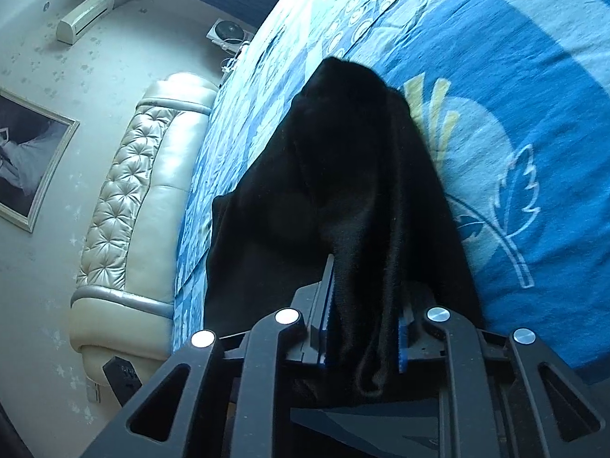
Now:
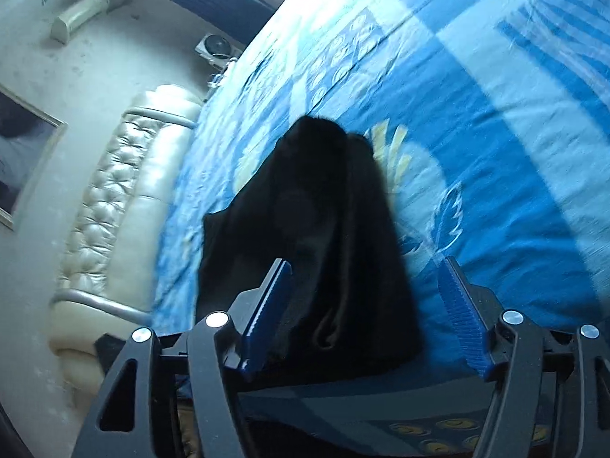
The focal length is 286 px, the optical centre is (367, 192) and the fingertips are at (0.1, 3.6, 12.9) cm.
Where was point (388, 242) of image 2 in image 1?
[443, 222]
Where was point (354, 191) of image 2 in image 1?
[401, 149]
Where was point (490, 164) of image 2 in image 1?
[571, 117]
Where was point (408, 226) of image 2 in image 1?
[464, 204]
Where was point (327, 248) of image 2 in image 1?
[367, 229]
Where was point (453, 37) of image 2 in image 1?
out of view
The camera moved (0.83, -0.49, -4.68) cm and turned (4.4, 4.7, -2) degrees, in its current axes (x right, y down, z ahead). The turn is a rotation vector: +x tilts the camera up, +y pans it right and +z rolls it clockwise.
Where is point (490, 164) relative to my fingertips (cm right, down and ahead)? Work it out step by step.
In image 1: (571, 117)
Lens distortion: too large to triangulate
Estimated depth ≈ 14.8 cm
Right of the camera ≈ 6.9 cm
Down from the camera ≈ -1.6 cm
Offset = (right, down, depth) - fingertips = (6.9, -1.6, 14.8) - (0.1, 3.6, 12.9) = (6.8, -5.2, 1.9) cm
Between the fingers? no
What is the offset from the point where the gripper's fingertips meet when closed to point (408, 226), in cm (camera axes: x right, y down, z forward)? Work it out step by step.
In image 1: (464, 204)
Lens distortion: too large to triangulate
Estimated depth ≈ 17.7 cm
Right of the camera = (x - centre x) · depth / focal length = (408 - 367) · 17.7 / 286 = 2.5 cm
Down from the camera = (y - centre y) · depth / focal length = (226 - 192) · 17.7 / 286 = 2.1 cm
Offset = (right, down, depth) - fingertips = (2.5, 2.1, 17.7) - (0.1, 3.6, 12.9) = (2.4, -1.5, 4.8) cm
Between the fingers? no
